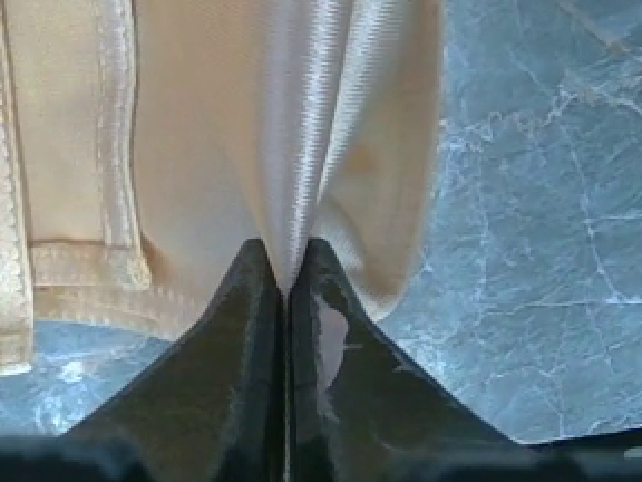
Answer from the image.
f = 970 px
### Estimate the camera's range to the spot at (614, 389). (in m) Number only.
0.250

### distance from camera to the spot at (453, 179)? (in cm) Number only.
21.2

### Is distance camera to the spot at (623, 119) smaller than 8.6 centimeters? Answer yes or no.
No

